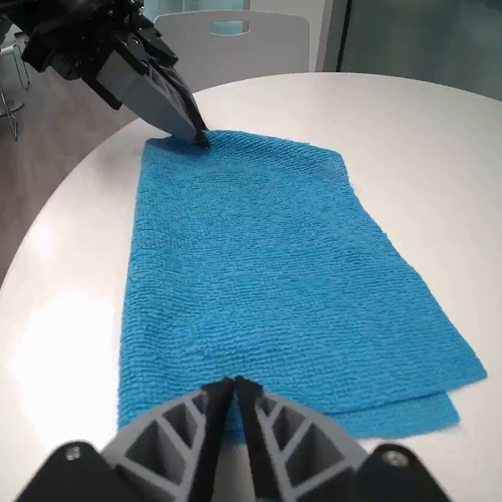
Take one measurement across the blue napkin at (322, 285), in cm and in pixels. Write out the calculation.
Actual size ≈ 14.9 cm
Opposite edges: (127, 277), (428, 290)
Size in the image = √((428 - 127)² + (290 - 277)²) = 301 px
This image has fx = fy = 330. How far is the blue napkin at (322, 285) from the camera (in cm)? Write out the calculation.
Distance from the camera = focal length · actual size / size in the image = 330 · 14.9 / 301 = 16.3 cm
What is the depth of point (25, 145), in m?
2.106
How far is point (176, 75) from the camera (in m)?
0.238
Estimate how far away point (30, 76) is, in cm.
347.2
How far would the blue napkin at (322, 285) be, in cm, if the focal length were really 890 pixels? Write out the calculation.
Distance from the camera = focal length · actual size / size in the image = 890 · 14.9 / 301 = 44.1 cm
